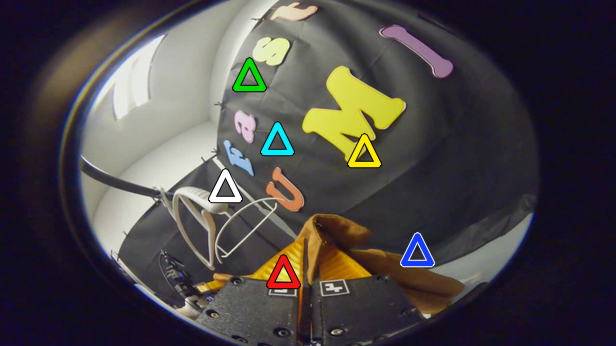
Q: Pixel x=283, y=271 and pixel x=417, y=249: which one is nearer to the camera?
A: pixel x=283, y=271
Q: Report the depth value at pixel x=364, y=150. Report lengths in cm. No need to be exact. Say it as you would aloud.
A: fifty-six centimetres
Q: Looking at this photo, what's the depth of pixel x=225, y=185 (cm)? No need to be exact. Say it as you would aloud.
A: one hundred nineteen centimetres
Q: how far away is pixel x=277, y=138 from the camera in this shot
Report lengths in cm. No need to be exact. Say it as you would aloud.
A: seventy-eight centimetres
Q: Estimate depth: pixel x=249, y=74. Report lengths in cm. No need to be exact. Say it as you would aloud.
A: sixty-seven centimetres
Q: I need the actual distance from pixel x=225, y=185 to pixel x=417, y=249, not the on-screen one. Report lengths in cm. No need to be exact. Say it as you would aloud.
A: one hundred fifty centimetres
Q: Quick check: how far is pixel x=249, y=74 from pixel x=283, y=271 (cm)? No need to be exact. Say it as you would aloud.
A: one hundred three centimetres
